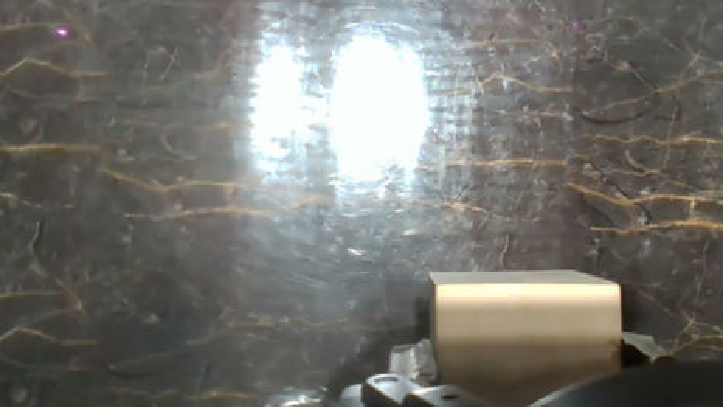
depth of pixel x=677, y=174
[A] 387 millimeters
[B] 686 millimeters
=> [A] 387 millimeters
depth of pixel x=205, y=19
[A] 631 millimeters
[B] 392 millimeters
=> [B] 392 millimeters
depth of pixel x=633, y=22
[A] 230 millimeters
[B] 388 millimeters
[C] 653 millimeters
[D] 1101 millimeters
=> [B] 388 millimeters
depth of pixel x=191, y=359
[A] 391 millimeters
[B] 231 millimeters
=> [A] 391 millimeters
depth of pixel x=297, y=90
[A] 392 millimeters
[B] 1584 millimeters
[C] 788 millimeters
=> [A] 392 millimeters
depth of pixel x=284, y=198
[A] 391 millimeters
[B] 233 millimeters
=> [A] 391 millimeters
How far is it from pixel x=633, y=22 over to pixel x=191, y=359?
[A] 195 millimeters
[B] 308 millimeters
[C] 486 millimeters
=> [B] 308 millimeters
